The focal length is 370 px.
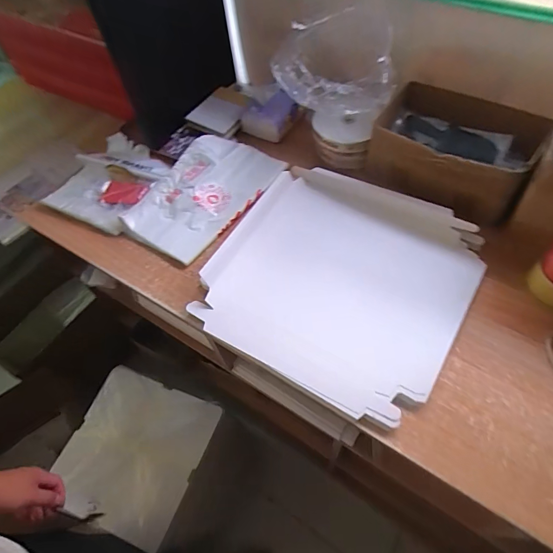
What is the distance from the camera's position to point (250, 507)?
1.067 m

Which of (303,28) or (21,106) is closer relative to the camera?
(303,28)

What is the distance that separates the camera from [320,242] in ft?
2.138

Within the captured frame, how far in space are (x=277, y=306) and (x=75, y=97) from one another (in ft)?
2.603

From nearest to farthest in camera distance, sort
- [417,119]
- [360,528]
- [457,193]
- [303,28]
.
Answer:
[303,28] < [457,193] < [417,119] < [360,528]

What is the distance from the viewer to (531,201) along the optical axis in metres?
0.540

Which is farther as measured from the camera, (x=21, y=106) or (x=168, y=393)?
(x=21, y=106)

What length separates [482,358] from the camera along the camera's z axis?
52.4 centimetres

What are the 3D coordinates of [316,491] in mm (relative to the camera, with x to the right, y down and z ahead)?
(119, 642, 1079)

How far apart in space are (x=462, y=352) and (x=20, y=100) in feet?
4.578

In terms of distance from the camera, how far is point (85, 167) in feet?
2.524

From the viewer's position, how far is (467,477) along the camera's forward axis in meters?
0.443

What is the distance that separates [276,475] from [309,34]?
3.582 ft

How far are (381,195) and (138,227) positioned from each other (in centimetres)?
44.4

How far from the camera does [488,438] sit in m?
0.465

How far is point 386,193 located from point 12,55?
3.174 feet

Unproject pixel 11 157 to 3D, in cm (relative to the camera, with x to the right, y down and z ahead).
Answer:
(-88.0, -39.4, 127.4)

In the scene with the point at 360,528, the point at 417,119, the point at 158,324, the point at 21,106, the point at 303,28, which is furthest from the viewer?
the point at 21,106

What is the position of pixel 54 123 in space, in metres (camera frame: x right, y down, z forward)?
(-0.664, -0.459, 1.148)

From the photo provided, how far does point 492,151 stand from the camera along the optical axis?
65.5 cm

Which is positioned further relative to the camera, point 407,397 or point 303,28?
point 303,28

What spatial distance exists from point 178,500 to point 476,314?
2.151 feet

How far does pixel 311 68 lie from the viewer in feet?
2.230
